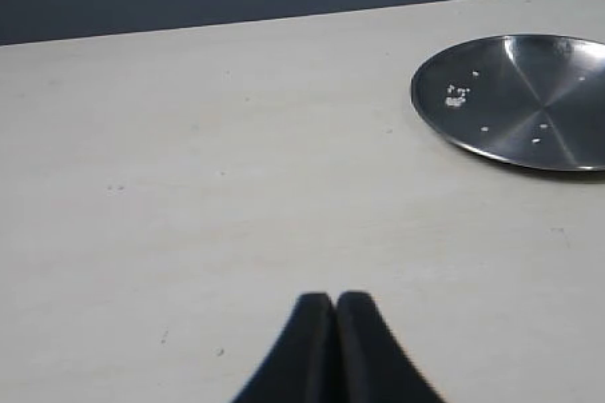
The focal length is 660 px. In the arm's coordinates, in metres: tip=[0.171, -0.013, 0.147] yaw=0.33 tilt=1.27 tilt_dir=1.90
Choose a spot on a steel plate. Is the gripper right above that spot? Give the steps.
Steel plate: pixel (556, 102)
Going straight down, the gripper lands: below the image
Error right in the image ≈ 0.171 m
Error up in the image ≈ 0.348 m
Image right, in the arm's axes = (cos(yaw), sin(yaw)) = (cos(0.33), sin(0.33)) = (0.946, 0.324)
Image up, in the arm's axes = (-sin(yaw), cos(yaw)) = (-0.324, 0.946)
Move = error right × image right + error up × image up = 0.171 × (0.946, 0.324) + 0.348 × (-0.324, 0.946) = (0.049, 0.385) m
New position = tip + move = (0.171, -0.013) + (0.049, 0.385) = (0.220, 0.372) m
Length of the move = √(0.049² + 0.385²) = 0.388 m
Lined up (within 0.02 m)? 0.388 ≥ 0.02, so no
